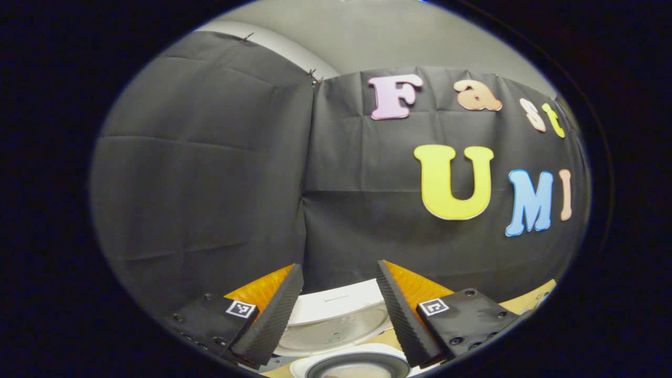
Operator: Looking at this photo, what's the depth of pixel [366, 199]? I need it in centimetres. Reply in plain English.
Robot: Pixel [366, 199] appears at a camera distance of 59.6cm.
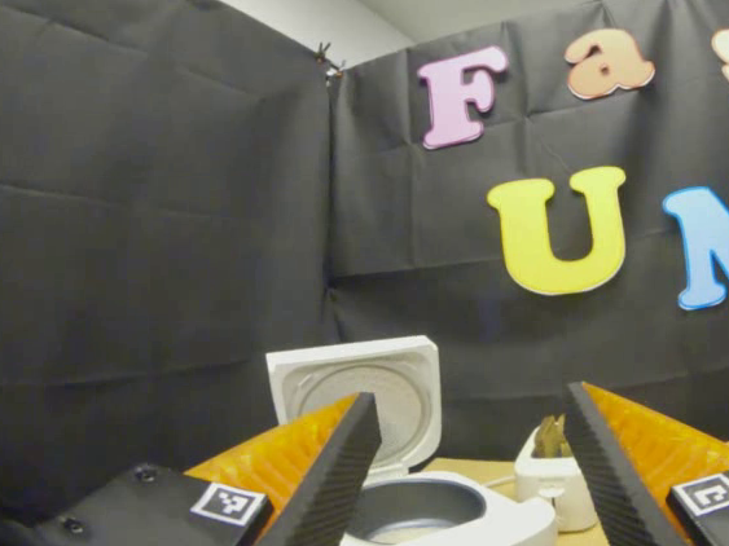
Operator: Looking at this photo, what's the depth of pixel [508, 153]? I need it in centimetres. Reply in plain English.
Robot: Pixel [508, 153] appears at a camera distance of 104.8cm.
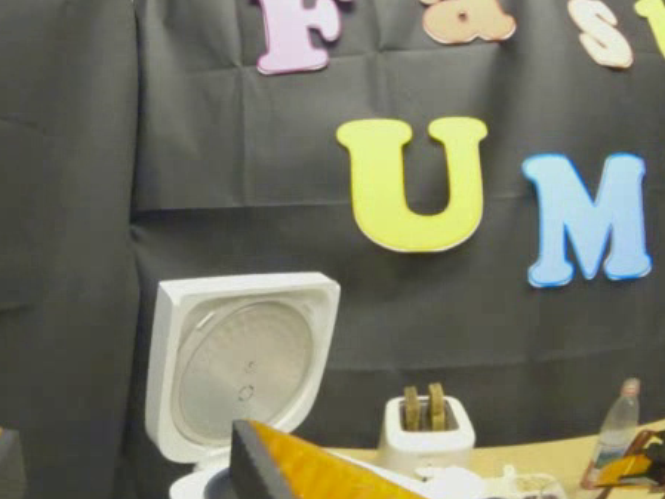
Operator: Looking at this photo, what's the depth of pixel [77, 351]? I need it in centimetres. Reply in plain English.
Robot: Pixel [77, 351] appears at a camera distance of 94.7cm.
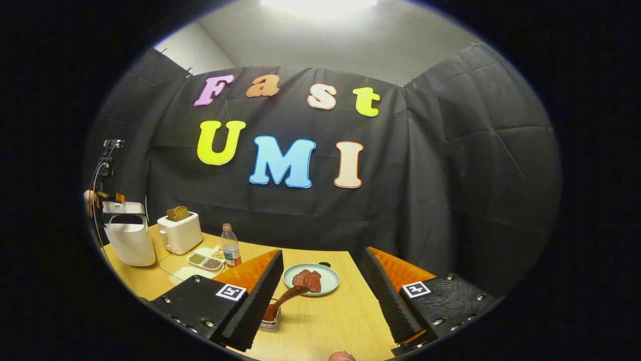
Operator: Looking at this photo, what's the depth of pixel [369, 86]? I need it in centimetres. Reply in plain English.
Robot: Pixel [369, 86] appears at a camera distance of 95.0cm.
